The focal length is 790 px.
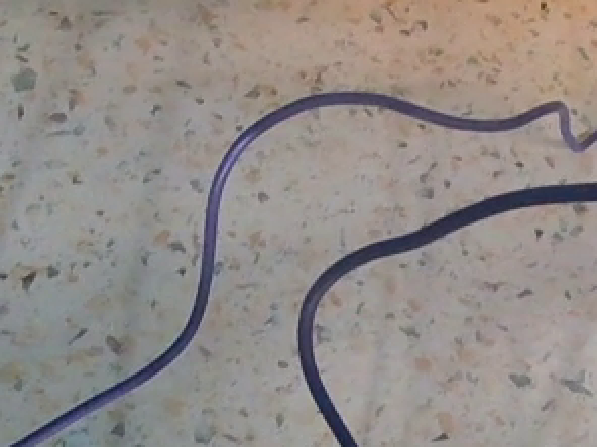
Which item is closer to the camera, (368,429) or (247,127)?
(368,429)

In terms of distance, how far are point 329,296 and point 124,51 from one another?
0.207 ft

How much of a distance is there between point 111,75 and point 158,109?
0.011m

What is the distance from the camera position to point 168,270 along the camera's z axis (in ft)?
0.477

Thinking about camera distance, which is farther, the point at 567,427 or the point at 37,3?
the point at 37,3

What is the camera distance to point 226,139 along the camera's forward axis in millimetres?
157

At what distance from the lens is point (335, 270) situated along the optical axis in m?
0.150

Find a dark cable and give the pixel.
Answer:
(545,202)

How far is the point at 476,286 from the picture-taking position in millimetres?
152

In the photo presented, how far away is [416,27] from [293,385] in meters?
0.084

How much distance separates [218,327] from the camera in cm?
14.3

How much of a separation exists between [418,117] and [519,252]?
0.115ft

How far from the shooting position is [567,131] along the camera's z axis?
6.65 inches

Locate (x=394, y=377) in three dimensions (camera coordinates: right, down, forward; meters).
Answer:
(0.018, 0.029, 0.143)

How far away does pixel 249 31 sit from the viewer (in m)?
0.168

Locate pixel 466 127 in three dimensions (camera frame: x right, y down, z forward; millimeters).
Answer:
(36, -20, 166)

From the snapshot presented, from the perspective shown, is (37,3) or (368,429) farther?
(37,3)

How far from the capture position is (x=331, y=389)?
141 mm
